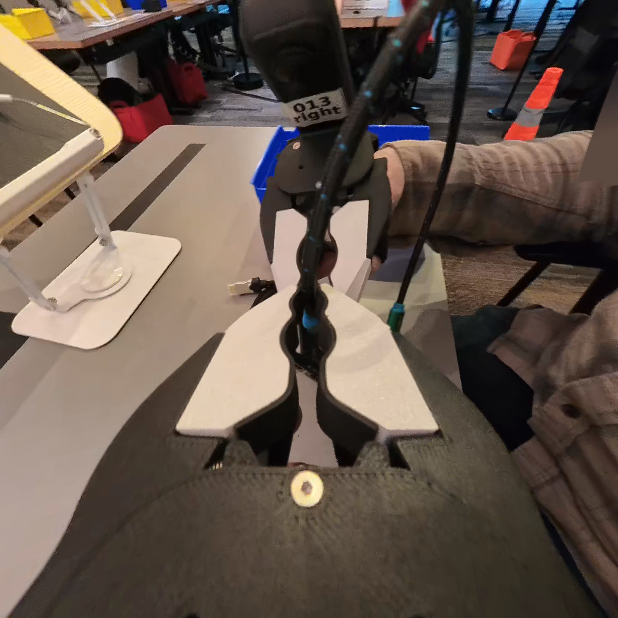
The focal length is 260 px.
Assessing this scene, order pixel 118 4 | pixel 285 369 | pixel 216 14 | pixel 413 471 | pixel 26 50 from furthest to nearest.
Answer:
pixel 216 14
pixel 118 4
pixel 26 50
pixel 285 369
pixel 413 471

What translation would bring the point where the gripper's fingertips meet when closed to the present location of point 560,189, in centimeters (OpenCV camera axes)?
(26.5, -11.5, 13.1)

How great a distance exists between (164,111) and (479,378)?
3.252 meters

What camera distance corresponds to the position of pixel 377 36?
4.444ft

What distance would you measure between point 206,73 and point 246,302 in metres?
4.606

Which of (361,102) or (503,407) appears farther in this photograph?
(503,407)

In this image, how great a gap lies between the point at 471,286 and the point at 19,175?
148.1 centimetres

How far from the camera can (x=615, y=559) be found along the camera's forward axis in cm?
20.7

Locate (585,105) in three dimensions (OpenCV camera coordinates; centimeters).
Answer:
(202.0, -148.5, 189.1)

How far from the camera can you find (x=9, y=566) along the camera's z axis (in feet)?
0.743

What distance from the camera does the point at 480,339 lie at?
0.373 meters

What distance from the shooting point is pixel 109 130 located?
0.359 m

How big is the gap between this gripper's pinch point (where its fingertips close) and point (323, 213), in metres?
0.054

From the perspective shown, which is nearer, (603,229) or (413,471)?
(413,471)

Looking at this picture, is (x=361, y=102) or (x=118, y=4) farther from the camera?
(x=118, y=4)

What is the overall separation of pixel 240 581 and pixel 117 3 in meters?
3.608

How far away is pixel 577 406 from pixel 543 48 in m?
5.198

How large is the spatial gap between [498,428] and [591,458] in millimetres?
92

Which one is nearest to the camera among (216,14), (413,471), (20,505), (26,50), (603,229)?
(413,471)

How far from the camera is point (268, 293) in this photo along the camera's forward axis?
0.386 metres

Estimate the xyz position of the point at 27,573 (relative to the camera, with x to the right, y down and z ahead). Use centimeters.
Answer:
(-24.2, 22.7, 22.3)

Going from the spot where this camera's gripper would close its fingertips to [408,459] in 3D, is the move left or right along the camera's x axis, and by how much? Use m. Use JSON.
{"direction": "right", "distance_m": 0.022}

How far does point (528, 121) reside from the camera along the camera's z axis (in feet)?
3.436

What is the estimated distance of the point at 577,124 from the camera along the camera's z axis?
1.940 metres

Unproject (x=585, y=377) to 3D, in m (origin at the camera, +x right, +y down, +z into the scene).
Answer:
(0.258, 0.064, 0.242)

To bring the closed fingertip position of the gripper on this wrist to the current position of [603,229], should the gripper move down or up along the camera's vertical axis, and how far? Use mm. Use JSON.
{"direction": "up", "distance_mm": 79}

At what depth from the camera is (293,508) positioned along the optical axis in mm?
47
